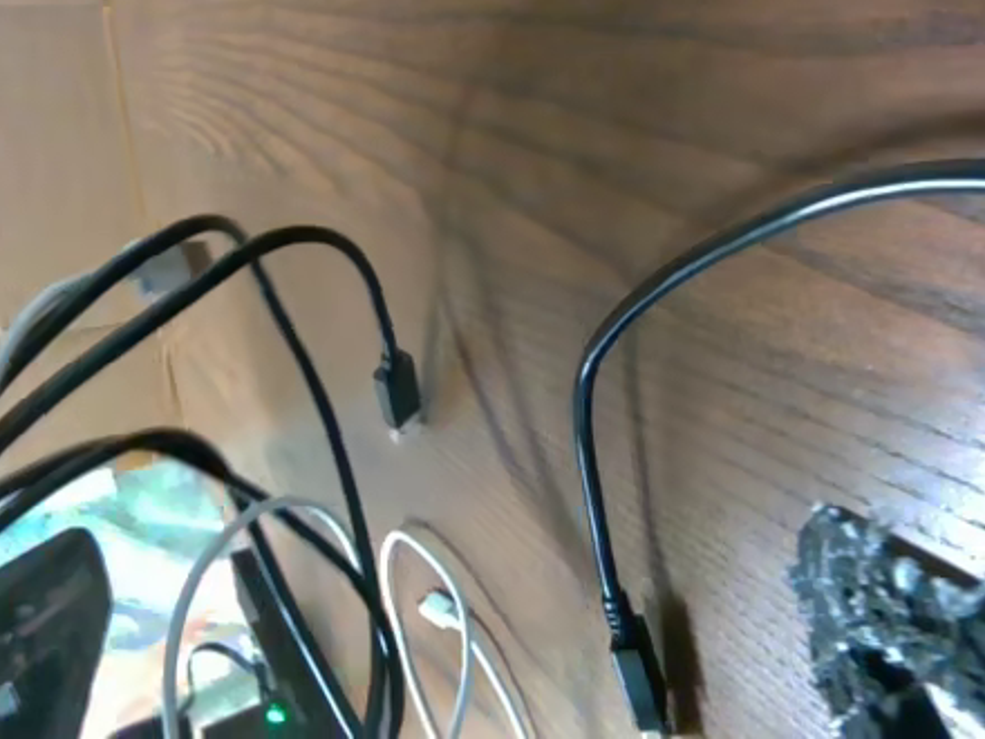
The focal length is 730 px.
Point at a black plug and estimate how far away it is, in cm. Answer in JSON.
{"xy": [397, 377], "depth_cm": 26.5}
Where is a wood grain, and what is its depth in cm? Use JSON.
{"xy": [516, 101], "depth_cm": 18.0}
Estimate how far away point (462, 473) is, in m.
0.251
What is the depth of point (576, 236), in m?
0.171
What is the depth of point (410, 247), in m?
0.251
